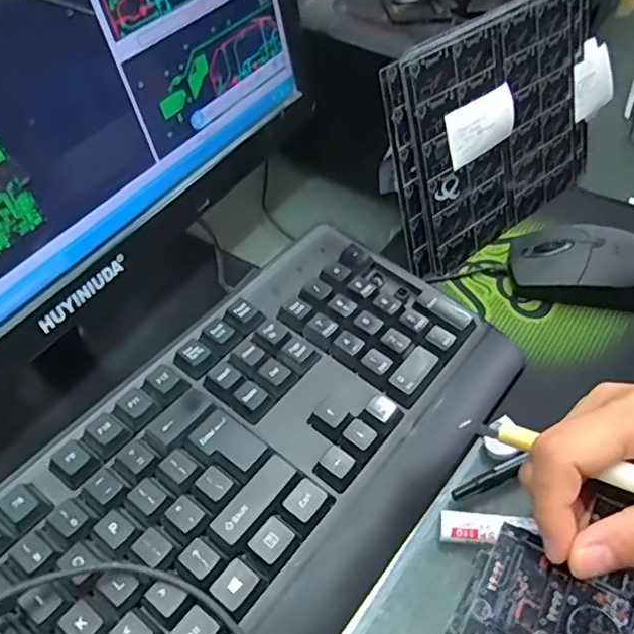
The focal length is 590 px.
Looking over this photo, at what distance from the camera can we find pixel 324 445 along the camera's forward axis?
0.301 metres

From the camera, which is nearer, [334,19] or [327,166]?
[334,19]

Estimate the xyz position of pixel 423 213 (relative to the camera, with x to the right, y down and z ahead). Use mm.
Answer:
(71, -68, 389)

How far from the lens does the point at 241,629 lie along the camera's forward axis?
9.83 inches

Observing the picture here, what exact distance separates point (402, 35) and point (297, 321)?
0.205 m

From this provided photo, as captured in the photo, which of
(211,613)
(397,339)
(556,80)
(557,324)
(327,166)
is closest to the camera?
(211,613)

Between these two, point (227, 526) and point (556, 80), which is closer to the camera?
point (227, 526)

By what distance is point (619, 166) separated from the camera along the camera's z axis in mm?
561

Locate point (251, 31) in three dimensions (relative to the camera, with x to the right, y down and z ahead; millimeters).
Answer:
(-39, -170, 360)

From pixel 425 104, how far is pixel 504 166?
9.9 cm

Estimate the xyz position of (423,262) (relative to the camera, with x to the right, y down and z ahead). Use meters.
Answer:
(0.075, -0.038, 0.412)

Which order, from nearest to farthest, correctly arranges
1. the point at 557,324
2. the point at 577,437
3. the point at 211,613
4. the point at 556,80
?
the point at 577,437, the point at 211,613, the point at 557,324, the point at 556,80

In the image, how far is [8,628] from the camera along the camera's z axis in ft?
0.794

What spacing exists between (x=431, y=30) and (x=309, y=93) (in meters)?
0.092

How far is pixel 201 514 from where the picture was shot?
27.3cm

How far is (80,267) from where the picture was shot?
310 mm

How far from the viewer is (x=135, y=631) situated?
0.797ft

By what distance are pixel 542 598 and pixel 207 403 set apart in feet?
0.584

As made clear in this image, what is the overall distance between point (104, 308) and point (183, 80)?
0.178 m

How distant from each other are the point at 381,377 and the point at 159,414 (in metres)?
0.118

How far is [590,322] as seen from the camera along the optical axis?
388 mm

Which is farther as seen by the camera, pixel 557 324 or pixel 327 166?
pixel 327 166

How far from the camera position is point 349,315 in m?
0.347
